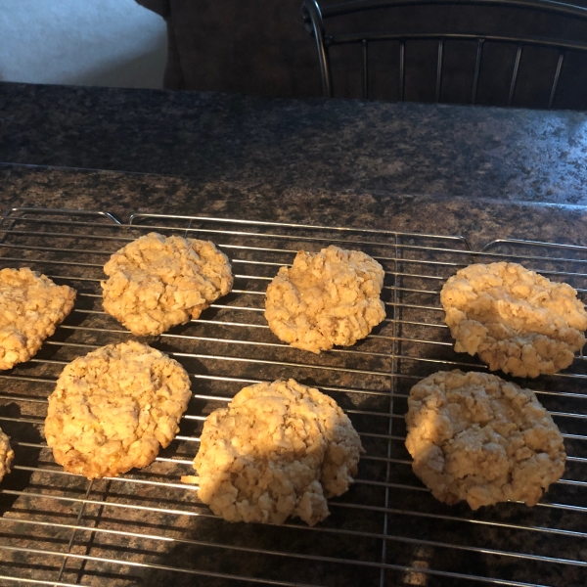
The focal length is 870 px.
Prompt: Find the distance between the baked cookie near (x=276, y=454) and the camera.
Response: The depth is 40.2 cm.

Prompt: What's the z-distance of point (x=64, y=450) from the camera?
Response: That's 40.9 cm.

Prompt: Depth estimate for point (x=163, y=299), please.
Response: The depth is 45.9 cm.

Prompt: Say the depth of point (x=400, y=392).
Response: Looks like 43.8 cm.

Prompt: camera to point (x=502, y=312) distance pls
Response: 45.6 cm from the camera.

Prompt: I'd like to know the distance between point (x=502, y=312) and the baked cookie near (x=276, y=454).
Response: Around 14.5 cm, point to point.

